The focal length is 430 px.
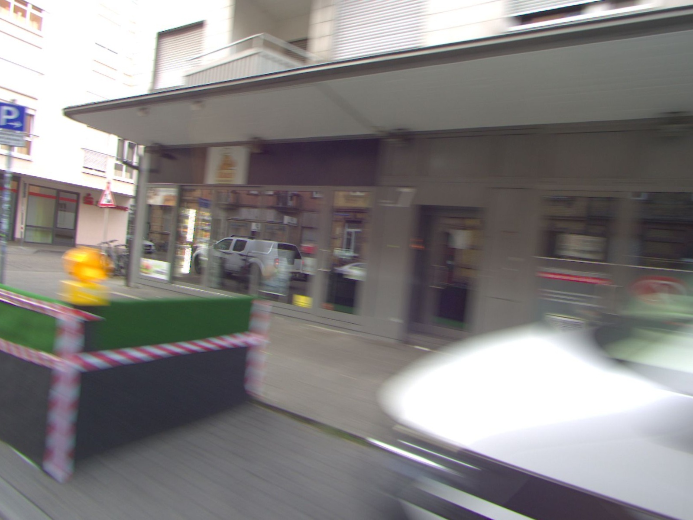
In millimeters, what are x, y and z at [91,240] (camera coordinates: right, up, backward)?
(-14876, 1060, -25245)

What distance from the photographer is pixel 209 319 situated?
307 inches

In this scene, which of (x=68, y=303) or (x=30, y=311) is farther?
(x=68, y=303)

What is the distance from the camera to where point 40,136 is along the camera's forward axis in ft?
67.6

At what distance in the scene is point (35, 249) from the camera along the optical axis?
20999 mm

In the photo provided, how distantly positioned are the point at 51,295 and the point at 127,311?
2.13m

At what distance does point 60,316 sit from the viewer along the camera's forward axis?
685 centimetres

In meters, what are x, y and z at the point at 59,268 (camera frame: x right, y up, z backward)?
(-9.70, -0.28, -14.63)

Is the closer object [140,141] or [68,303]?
[68,303]

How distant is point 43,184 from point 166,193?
1729 centimetres

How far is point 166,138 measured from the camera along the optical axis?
9.77m

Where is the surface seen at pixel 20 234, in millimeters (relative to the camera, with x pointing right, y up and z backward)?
(-16720, 1225, -22331)

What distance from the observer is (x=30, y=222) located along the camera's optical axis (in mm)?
22963

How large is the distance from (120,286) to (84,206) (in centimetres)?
1692

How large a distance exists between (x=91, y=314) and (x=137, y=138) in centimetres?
467

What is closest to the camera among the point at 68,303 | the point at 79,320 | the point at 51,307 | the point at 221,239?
the point at 79,320

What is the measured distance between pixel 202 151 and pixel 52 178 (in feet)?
52.0

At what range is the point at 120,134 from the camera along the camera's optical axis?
10.1m

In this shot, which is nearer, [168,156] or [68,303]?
[68,303]

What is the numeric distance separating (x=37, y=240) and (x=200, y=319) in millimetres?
21035

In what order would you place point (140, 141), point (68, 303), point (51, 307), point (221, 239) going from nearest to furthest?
point (51, 307) → point (68, 303) → point (221, 239) → point (140, 141)

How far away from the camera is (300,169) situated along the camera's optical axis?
8255mm

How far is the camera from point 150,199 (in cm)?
1073
